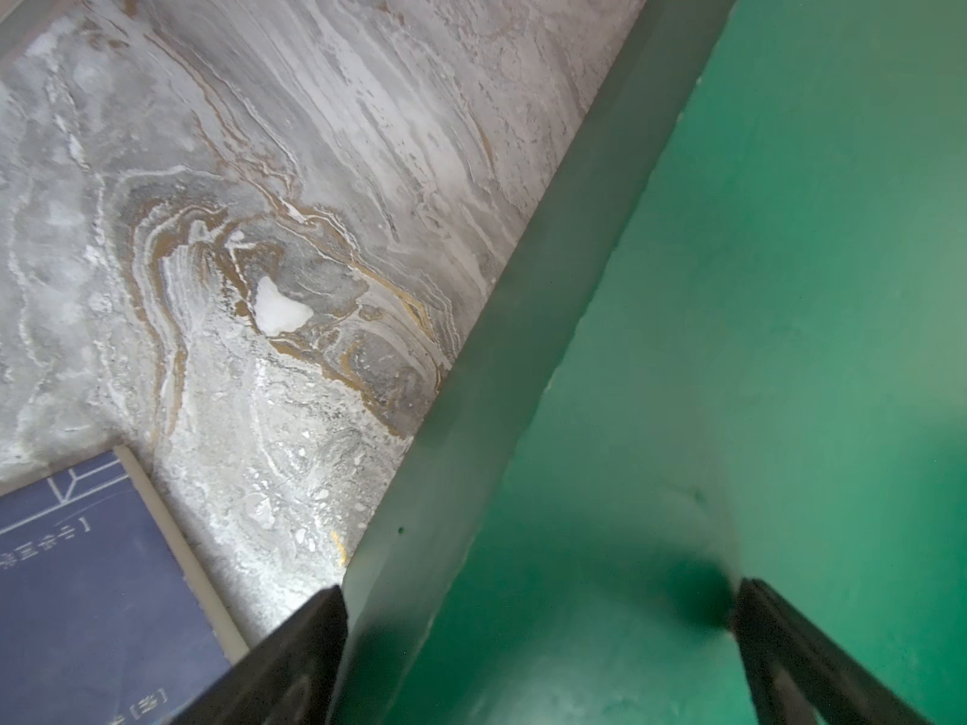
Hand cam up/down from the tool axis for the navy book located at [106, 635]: down
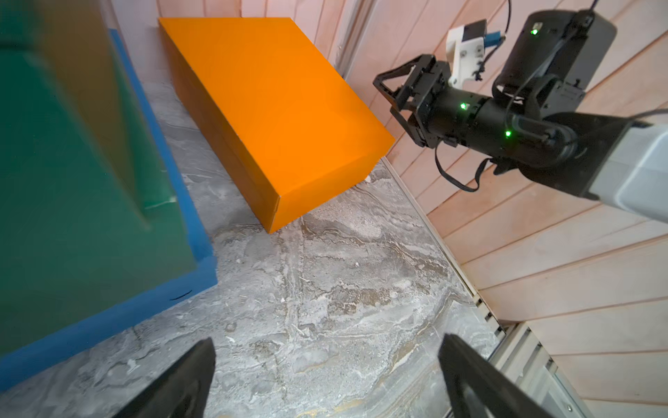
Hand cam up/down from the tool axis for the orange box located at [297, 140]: up
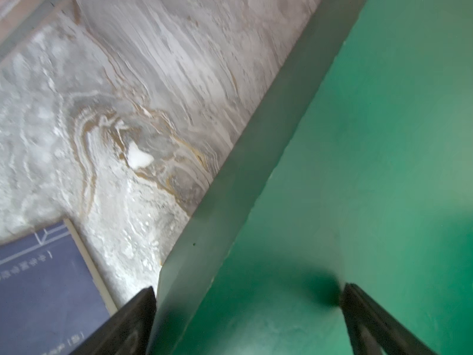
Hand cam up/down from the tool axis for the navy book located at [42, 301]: down
